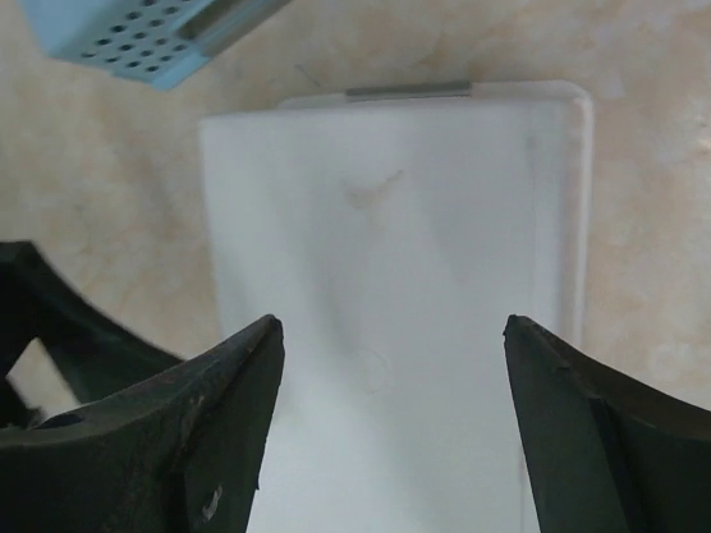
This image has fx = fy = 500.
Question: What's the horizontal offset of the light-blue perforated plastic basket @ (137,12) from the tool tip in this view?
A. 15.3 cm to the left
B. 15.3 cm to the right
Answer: A

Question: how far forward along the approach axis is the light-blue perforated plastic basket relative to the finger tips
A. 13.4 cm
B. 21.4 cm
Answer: B

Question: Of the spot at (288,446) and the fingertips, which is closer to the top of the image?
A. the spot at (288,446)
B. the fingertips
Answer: B

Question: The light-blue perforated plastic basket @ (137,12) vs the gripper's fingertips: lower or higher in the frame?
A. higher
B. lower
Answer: A

